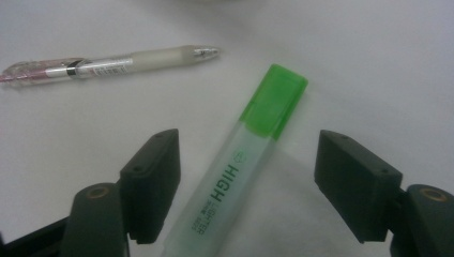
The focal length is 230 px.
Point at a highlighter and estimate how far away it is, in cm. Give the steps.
Location: (199, 231)
Edge pixels: (216, 156), (253, 178)
Span in the image = sqrt((253 - 216)^2 + (178 - 156)^2) = 43 px
Real span ≈ 2.2 cm
Distance = focal length * real span / span in the image = 230 * 2.2 / 43 = 11.8 cm
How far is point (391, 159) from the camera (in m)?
0.126
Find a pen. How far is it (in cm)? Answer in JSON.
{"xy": [27, 73], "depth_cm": 14.7}
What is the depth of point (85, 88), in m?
0.150
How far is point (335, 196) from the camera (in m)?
0.087
